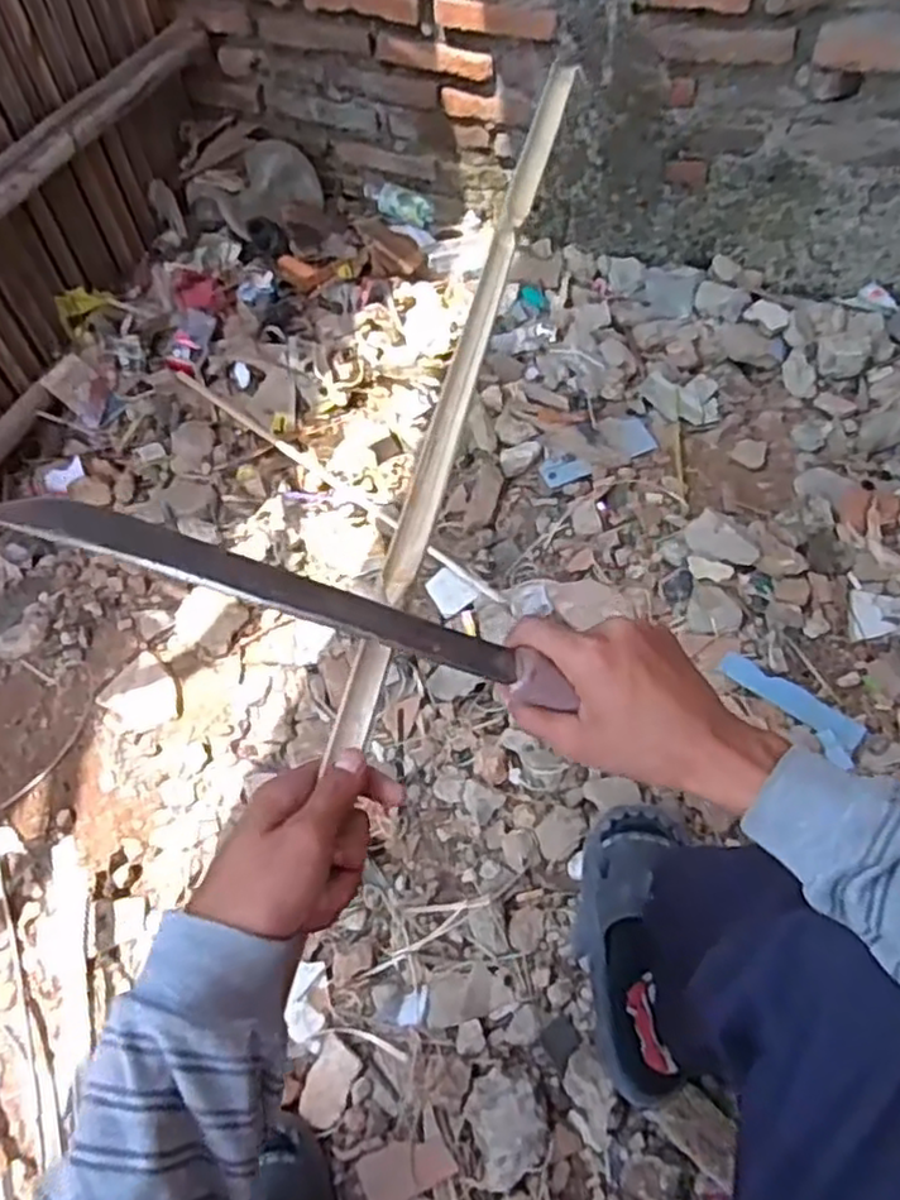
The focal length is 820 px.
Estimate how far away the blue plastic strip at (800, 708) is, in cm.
108.9
